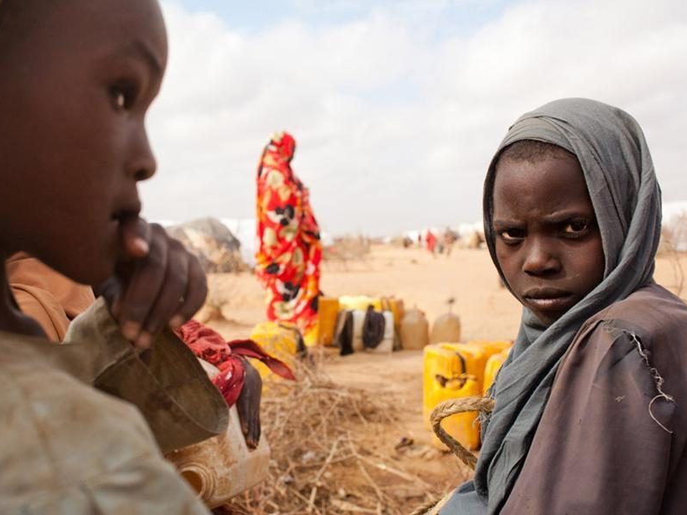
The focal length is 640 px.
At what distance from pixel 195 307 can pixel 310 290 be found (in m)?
6.38

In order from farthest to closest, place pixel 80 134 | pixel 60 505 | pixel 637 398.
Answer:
pixel 637 398, pixel 80 134, pixel 60 505

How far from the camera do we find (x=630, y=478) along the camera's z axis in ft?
4.34

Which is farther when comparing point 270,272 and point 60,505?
point 270,272

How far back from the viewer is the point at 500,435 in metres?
1.71

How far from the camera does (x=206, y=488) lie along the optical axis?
183cm

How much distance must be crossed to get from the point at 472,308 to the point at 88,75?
10951 millimetres

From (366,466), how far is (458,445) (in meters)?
2.15

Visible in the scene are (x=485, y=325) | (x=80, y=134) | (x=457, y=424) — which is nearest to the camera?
(x=80, y=134)

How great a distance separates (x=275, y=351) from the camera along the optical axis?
5343 mm

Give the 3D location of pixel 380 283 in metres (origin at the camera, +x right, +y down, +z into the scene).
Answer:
(0.95, 0.67, 16.53)

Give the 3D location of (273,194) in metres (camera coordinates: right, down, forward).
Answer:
(-0.77, -0.69, 6.96)

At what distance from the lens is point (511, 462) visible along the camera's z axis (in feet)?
5.21

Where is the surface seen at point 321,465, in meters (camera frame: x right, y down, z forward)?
(-0.13, 1.28, 3.93)

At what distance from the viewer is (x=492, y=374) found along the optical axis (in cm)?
394

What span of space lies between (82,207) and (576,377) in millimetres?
1174

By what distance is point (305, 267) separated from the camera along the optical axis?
7.20 metres

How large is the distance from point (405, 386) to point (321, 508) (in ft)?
8.83

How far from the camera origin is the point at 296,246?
714cm

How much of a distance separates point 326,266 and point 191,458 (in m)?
22.1

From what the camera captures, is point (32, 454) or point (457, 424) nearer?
point (32, 454)

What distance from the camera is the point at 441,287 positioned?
1485 centimetres

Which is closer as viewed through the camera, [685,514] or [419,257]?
[685,514]
